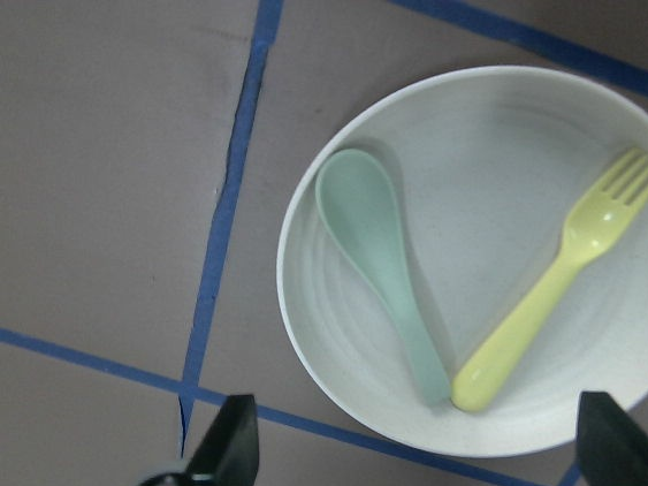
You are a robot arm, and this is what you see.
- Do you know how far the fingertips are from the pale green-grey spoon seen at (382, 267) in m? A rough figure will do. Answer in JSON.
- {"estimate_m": 0.11}
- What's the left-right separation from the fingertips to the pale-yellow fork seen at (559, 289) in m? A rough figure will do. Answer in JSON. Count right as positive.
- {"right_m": 0.08}
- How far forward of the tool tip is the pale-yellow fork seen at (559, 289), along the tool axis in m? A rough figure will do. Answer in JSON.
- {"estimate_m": 0.11}
